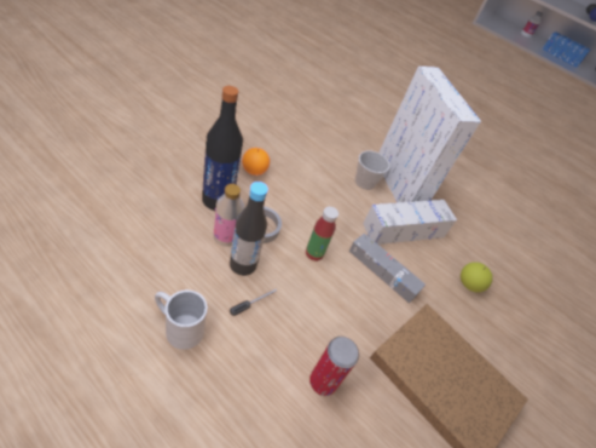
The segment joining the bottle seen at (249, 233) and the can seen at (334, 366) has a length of 10.8 in.
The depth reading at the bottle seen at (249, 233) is 31.4 in.
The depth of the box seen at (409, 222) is 39.7 in.
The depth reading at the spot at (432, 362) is 32.7 in.
